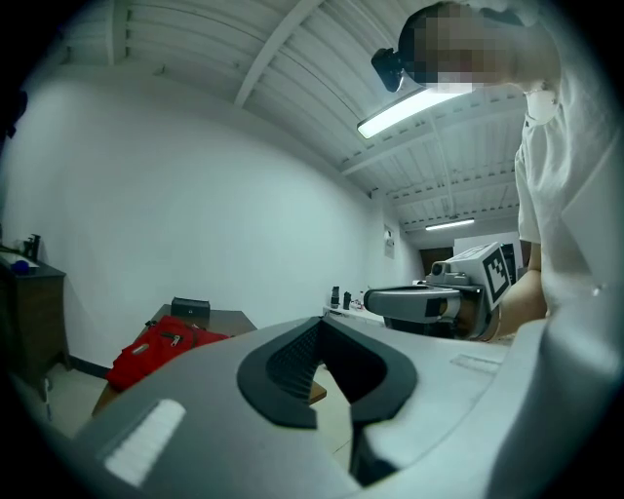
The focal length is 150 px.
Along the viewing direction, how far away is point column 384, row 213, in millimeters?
Close to 2519 millimeters.

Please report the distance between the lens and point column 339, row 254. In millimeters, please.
That's 1940 millimeters.

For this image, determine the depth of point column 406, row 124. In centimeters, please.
129.0 centimeters.

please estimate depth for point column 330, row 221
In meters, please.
The depth is 1.866 meters.

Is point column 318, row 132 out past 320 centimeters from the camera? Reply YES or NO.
NO.

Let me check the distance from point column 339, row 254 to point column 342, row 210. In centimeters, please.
Around 65.6 centimeters, point to point.

